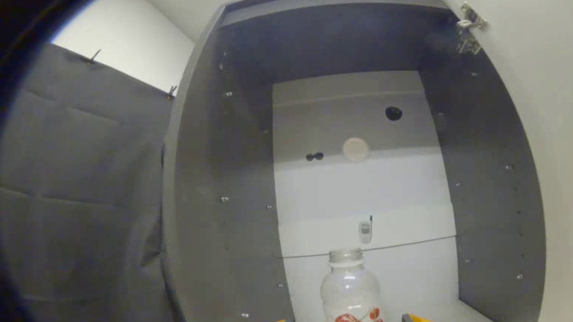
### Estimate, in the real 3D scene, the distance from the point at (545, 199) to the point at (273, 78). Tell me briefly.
Measured point to point, the point at (545, 199) and the point at (273, 78) are 0.586 metres apart.

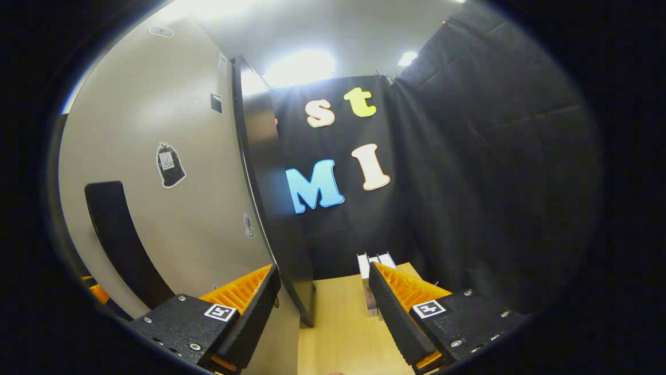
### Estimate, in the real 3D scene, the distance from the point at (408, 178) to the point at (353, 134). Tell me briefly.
Measured point to point, the point at (408, 178) and the point at (353, 134) are 0.449 metres apart.

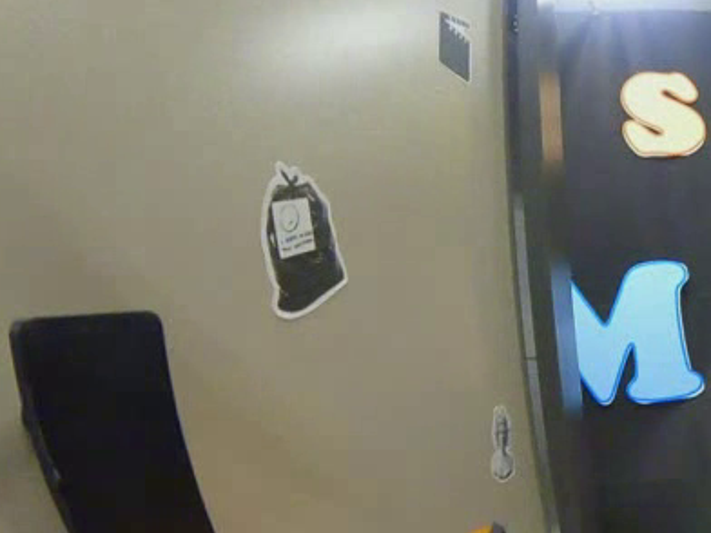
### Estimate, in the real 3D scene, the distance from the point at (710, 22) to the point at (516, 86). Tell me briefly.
Measured point to point, the point at (710, 22) and the point at (516, 86) are 1.086 metres apart.

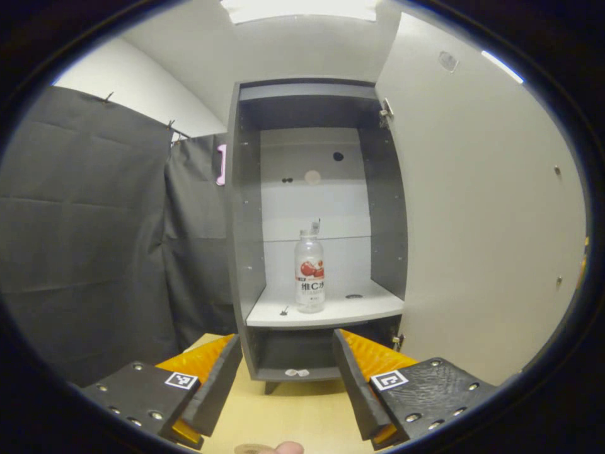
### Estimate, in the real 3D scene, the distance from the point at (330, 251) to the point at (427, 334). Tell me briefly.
Measured point to point, the point at (330, 251) and the point at (427, 334) are 0.440 metres apart.

